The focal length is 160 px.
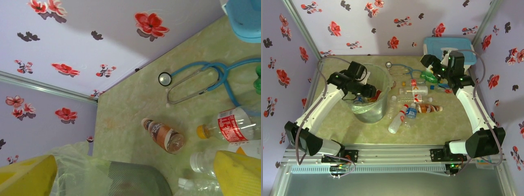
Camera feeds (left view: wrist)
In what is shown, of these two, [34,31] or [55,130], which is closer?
[34,31]

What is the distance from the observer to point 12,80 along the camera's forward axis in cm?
73.2

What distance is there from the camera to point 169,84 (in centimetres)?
50.3

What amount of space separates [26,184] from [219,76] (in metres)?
0.409

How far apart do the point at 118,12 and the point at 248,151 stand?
43.6cm

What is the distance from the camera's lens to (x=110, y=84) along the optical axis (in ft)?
2.634

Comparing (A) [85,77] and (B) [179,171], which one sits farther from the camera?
(A) [85,77]

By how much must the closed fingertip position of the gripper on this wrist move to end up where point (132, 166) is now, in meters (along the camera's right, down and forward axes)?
(0.001, 0.140, 0.320)

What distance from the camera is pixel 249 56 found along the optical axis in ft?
1.108

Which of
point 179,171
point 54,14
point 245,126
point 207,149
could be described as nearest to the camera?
point 245,126

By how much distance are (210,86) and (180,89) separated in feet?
0.324

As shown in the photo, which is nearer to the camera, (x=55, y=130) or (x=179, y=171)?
(x=179, y=171)

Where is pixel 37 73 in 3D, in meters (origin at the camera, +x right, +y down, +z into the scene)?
(-0.436, -0.114, 0.731)

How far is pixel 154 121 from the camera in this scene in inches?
20.32

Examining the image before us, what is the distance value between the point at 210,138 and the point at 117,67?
45.3 centimetres

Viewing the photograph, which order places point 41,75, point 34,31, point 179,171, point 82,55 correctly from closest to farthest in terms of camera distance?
point 179,171
point 34,31
point 82,55
point 41,75

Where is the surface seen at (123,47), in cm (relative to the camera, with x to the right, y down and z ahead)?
(-2.9, -18.1, 56.3)

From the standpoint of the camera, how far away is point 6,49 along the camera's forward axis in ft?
1.917

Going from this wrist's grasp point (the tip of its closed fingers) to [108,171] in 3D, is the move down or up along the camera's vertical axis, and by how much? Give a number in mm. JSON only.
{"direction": "down", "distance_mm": 114}

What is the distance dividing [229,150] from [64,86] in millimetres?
794

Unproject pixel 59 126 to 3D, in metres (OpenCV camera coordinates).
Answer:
(-0.376, 0.148, 0.822)

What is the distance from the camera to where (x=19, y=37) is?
531 mm

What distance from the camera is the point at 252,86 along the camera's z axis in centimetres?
32.1

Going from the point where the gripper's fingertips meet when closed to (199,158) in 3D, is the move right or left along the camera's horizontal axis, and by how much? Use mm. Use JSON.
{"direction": "right", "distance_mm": 140}

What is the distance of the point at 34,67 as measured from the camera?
2.265 feet

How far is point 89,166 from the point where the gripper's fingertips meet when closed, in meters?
0.231

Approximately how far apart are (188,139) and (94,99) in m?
0.683
